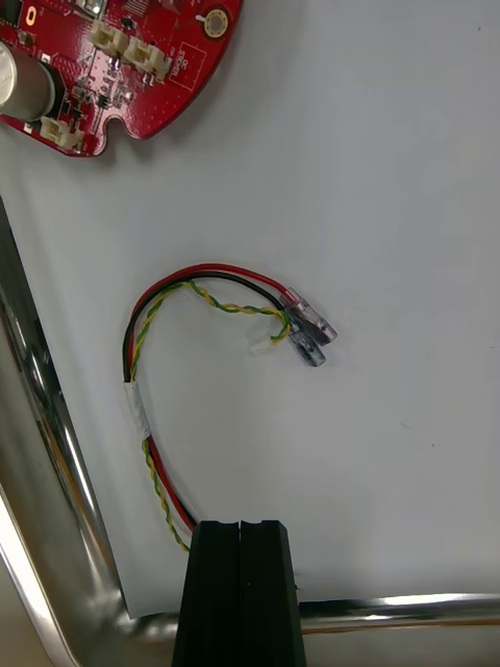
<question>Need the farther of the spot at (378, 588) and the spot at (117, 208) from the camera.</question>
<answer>the spot at (378, 588)</answer>
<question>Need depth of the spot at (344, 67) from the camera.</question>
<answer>11.4 centimeters</answer>
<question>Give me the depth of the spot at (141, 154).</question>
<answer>12.6 centimeters</answer>
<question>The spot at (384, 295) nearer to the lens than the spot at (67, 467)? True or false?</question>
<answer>true</answer>
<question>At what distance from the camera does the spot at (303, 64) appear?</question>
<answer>11.4 centimeters</answer>
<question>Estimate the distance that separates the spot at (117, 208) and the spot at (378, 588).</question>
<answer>18.4 centimeters</answer>
